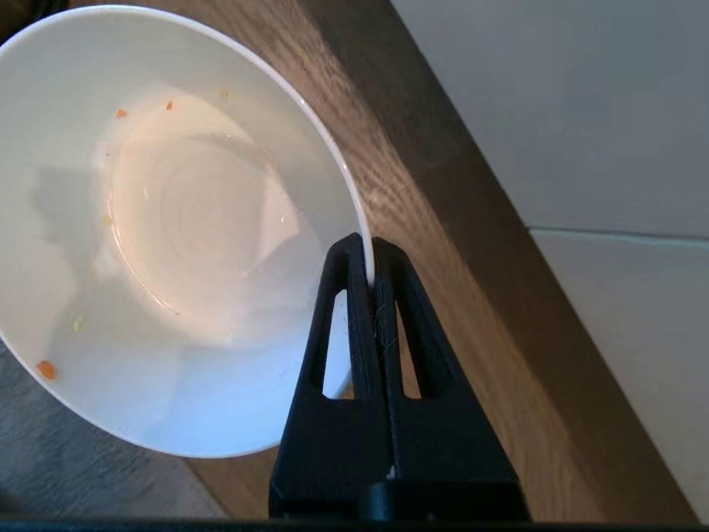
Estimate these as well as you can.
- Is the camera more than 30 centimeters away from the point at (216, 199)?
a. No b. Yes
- a
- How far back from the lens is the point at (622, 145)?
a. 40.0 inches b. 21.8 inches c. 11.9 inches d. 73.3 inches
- c
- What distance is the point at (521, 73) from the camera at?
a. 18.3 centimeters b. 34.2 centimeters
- b
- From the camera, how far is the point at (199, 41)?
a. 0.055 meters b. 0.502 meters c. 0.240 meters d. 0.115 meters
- d
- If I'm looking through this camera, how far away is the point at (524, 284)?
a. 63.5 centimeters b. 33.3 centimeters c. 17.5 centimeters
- a
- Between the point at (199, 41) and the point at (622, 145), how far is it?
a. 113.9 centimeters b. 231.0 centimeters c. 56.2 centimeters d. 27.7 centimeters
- d
